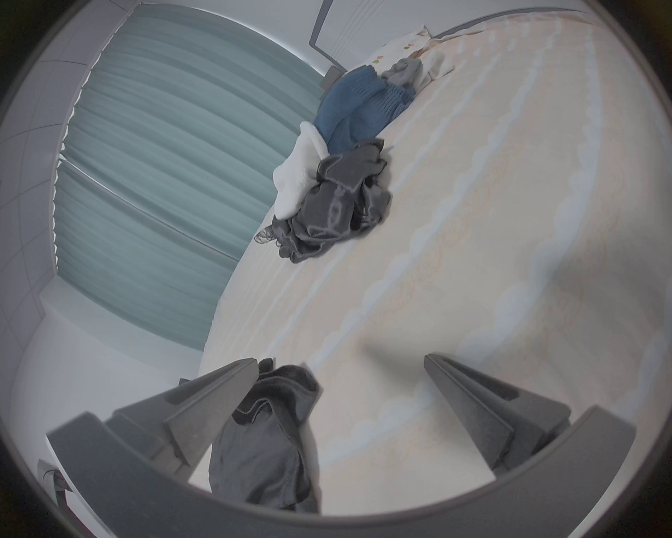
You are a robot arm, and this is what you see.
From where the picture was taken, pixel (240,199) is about 134.3 cm away.
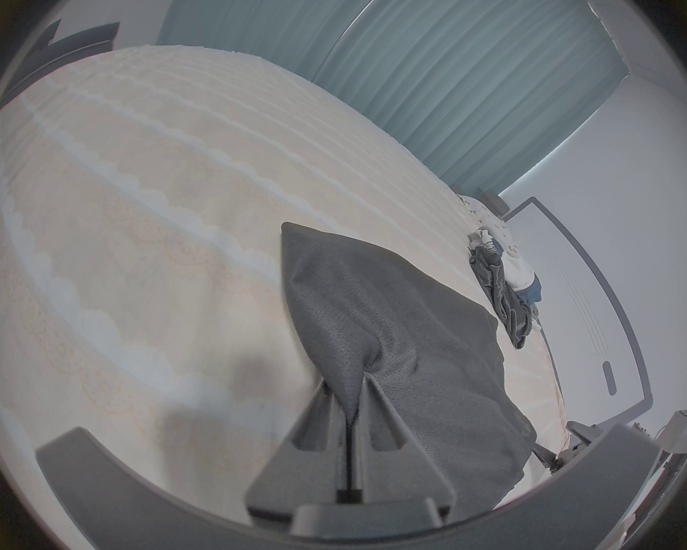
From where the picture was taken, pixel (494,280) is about 34.9 cm away.
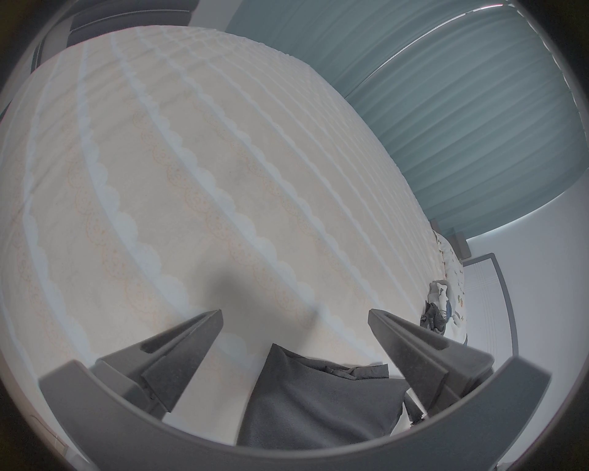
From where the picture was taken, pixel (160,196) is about 10.0 cm away.
